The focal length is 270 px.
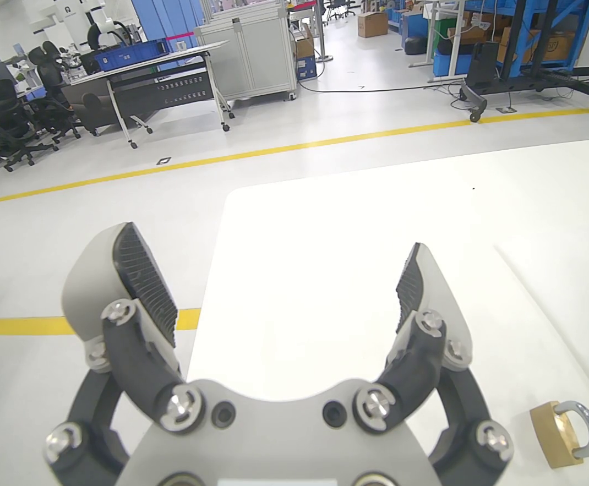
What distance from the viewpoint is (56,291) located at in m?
1.348

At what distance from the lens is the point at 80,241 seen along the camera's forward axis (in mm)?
1632

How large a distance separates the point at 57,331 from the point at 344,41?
523.9cm

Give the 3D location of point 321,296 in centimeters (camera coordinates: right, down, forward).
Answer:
(3.3, 6.5, 32.8)

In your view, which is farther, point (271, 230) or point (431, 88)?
point (431, 88)

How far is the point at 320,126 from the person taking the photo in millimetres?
2221

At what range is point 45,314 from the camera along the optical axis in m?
1.248

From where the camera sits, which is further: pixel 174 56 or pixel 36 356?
pixel 174 56

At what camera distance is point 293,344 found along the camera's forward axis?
0.963 feet

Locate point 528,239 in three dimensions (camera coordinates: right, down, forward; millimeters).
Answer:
(302, -4, 334)

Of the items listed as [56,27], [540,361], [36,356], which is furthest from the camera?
[56,27]

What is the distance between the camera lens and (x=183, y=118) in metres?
2.925

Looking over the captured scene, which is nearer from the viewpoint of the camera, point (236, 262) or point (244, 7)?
point (236, 262)

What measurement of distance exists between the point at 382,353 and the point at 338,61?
417.4 cm

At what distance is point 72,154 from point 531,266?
12.774 feet

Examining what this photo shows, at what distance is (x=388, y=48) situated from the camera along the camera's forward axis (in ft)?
11.674

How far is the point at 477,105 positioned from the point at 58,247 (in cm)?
306.9

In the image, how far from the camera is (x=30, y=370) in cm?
103.7

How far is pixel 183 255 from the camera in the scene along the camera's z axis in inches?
55.14

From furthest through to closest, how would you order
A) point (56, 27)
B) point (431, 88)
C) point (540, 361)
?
point (56, 27) → point (431, 88) → point (540, 361)

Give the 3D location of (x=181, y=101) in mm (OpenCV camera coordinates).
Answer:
(-1103, -1379, 2446)

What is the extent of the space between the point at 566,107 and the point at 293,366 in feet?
9.405

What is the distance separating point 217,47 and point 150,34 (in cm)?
369.8
